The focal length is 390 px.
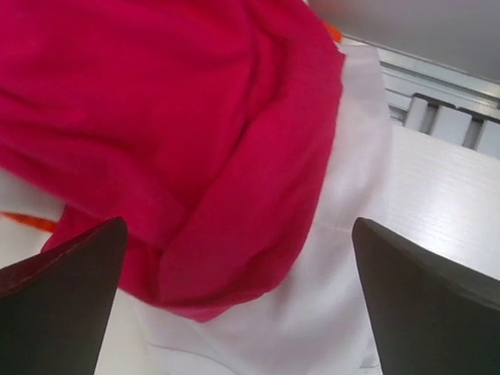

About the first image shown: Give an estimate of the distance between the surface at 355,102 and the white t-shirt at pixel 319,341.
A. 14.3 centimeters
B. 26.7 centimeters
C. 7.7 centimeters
A
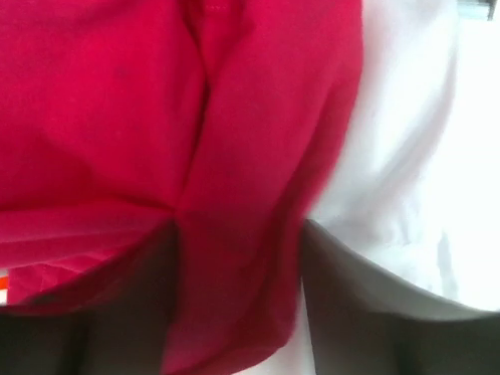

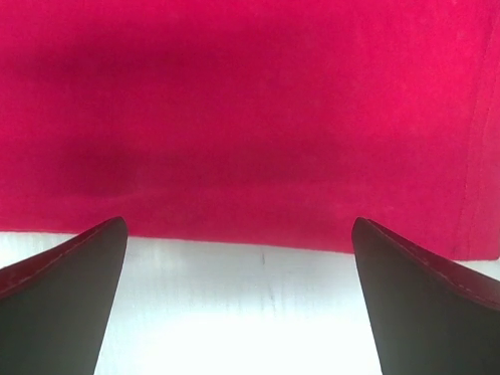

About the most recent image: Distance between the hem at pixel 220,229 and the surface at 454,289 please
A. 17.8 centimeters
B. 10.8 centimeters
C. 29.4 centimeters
B
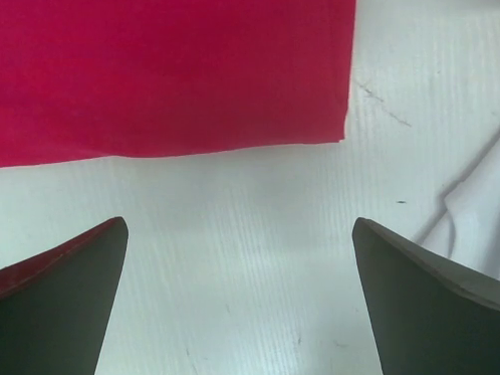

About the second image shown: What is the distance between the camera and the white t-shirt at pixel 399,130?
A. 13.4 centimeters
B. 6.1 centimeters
A
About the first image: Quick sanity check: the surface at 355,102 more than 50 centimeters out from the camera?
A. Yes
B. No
B
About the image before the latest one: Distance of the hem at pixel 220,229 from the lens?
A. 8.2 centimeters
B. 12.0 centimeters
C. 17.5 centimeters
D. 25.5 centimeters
C
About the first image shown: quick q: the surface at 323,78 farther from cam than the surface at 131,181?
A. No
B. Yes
B
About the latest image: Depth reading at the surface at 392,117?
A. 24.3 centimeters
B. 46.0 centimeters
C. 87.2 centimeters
A
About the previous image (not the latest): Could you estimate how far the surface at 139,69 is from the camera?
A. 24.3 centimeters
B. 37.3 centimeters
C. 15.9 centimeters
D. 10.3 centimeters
C
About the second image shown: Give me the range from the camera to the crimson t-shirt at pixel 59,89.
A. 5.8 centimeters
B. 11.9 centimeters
B
